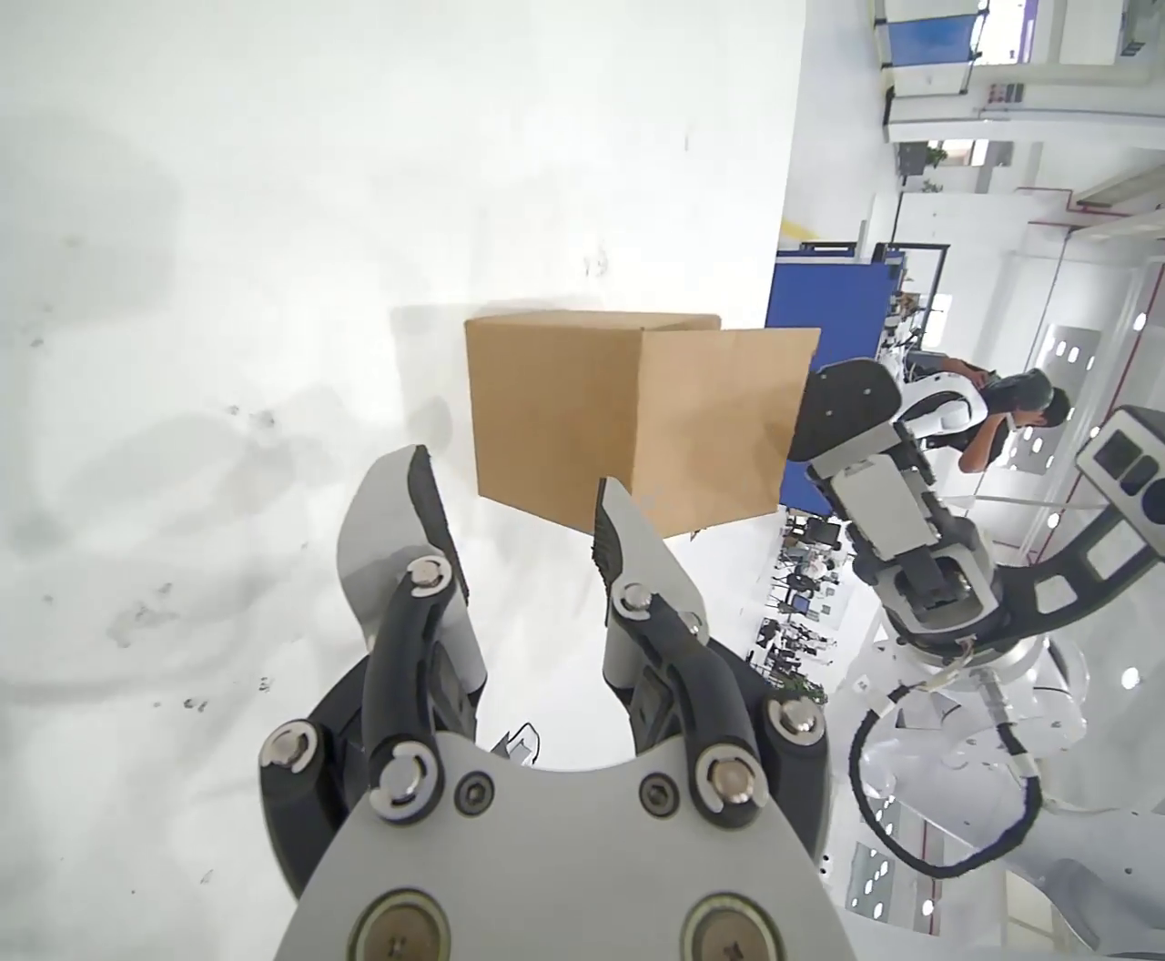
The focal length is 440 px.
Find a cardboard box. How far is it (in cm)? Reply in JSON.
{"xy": [673, 405], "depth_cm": 14.9}
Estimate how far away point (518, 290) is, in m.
0.195
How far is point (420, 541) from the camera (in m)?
0.089
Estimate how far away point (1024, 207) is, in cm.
488.9
